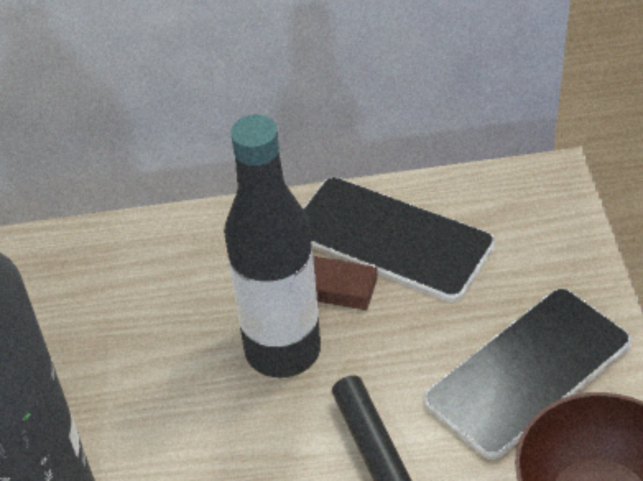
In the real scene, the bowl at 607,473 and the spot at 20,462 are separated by 403 mm, point to point.
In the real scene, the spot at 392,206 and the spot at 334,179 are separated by 58 mm, point to point.
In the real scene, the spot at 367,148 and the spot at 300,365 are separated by 330 mm, point to point.
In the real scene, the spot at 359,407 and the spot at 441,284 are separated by 144 mm, point to point.
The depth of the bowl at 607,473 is 914 mm.
